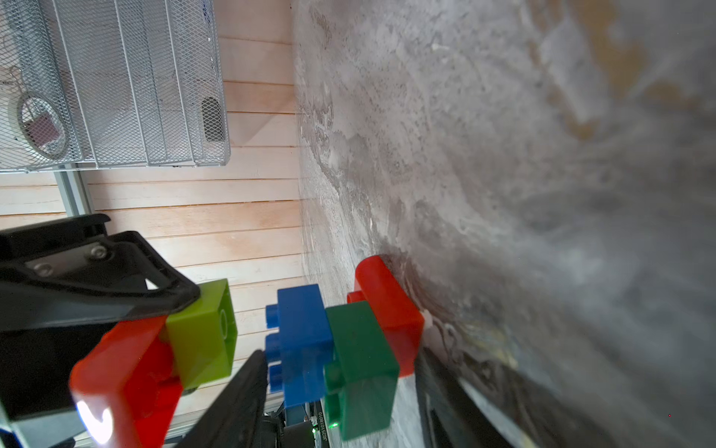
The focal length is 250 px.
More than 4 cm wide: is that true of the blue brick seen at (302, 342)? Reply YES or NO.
NO
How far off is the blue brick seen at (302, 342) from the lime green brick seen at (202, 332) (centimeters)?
4.1 cm
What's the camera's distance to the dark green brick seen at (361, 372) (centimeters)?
7.8 cm
